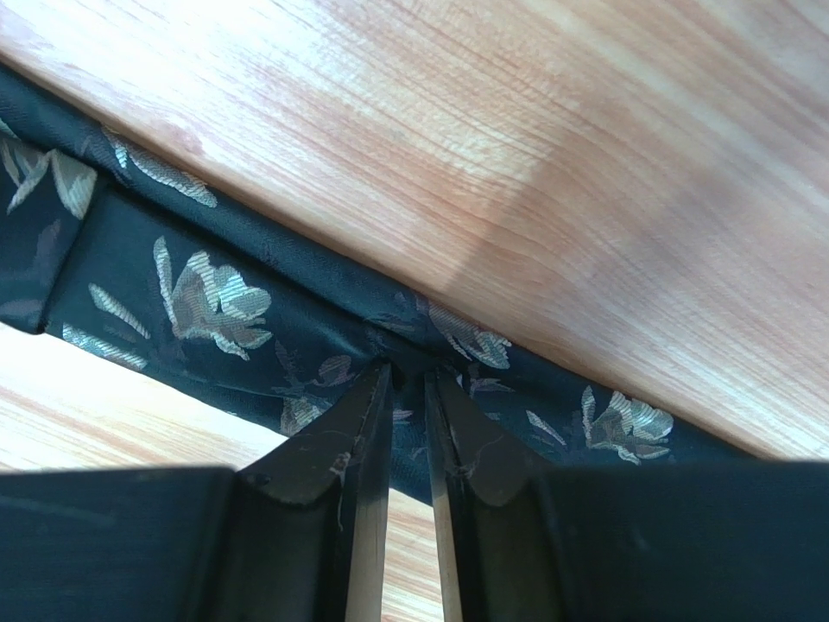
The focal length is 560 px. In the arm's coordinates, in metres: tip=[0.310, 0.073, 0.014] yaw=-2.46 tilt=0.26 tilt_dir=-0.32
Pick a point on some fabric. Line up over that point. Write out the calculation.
Fabric: pixel (106, 253)
Spot straight below the gripper: (413, 373)
Gap right in the picture ≈ -0.075 m
Gap up in the picture ≈ 0.035 m
Picture right, in the arm's axes = (cos(yaw), sin(yaw)) = (cos(-2.46), sin(-2.46)) = (-0.777, -0.630)
Picture up, in the arm's axes = (-sin(yaw), cos(yaw)) = (0.630, -0.777)
Move = gap right * picture right + gap up * picture up = -0.075 * (-0.777, -0.630) + 0.035 * (0.630, -0.777) = (0.080, 0.020) m
New position = tip + move = (0.310, 0.073) + (0.080, 0.020) = (0.390, 0.093) m
Distance to move = sqrt(0.080^2 + 0.020^2) = 0.082 m
Lined up before the move (within 0.02 m)? 0.082 >= 0.02, so no
